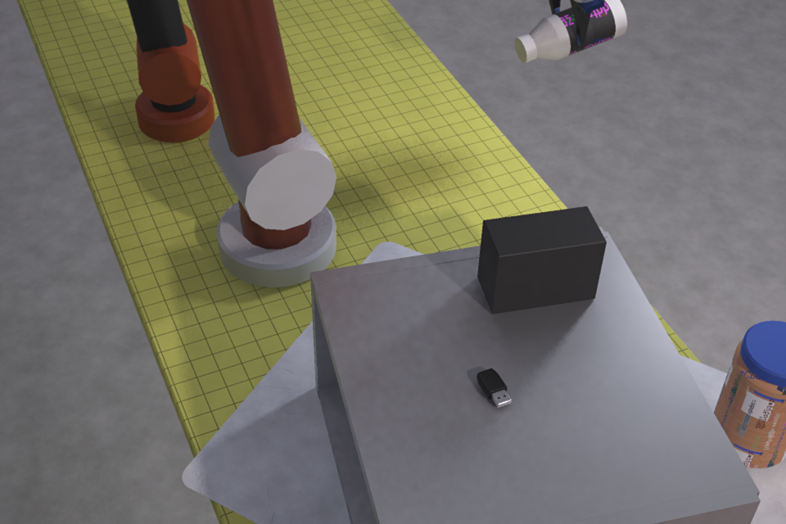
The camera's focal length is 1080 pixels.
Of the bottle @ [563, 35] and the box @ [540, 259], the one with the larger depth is the bottle.
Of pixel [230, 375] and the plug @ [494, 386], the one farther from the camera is pixel [230, 375].
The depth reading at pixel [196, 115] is 137.5 cm.
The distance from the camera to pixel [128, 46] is 155.2 cm.
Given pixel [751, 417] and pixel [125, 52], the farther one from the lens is pixel [125, 52].
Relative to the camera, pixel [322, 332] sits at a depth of 102.2 cm.
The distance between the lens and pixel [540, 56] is 122.8 cm.
